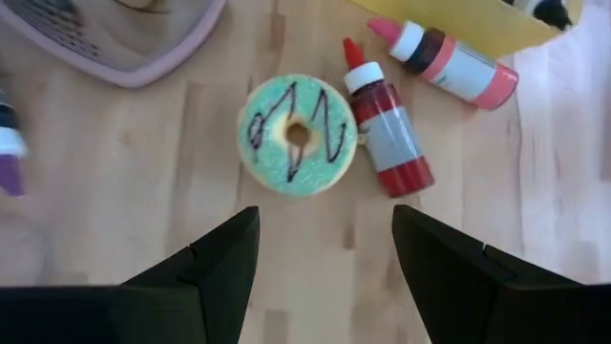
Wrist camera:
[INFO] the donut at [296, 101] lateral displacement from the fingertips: left: 15 millimeters
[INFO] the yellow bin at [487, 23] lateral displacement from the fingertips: right: 121 millimeters
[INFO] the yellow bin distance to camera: 221 millimeters
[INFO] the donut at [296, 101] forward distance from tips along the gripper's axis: 112 millimeters
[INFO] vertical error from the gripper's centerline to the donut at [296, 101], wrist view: up: 25 millimeters
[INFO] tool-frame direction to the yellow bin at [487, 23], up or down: up
